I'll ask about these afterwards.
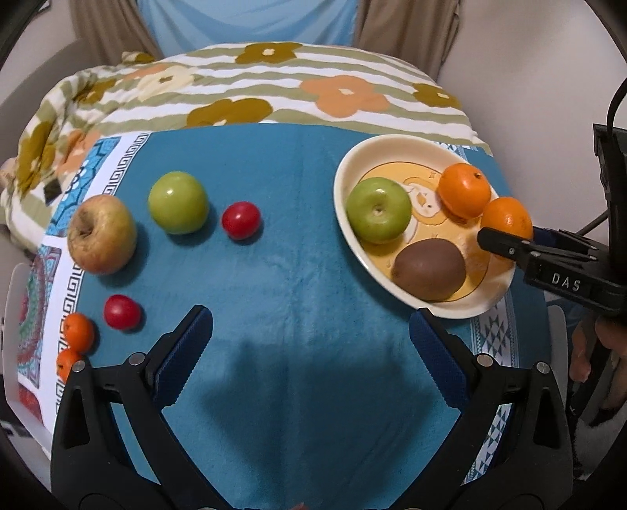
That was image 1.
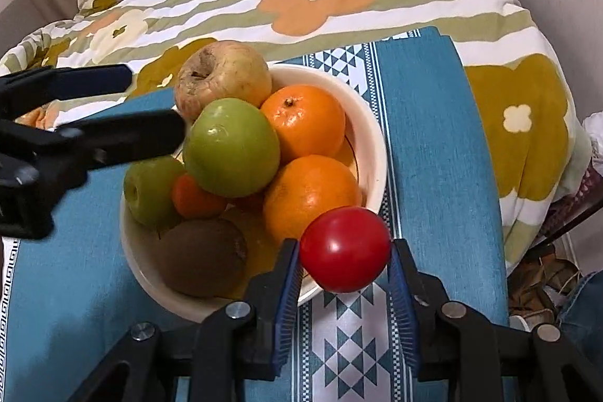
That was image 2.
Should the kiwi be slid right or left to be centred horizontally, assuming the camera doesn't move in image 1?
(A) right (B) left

(B)

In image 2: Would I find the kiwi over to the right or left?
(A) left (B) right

(A)

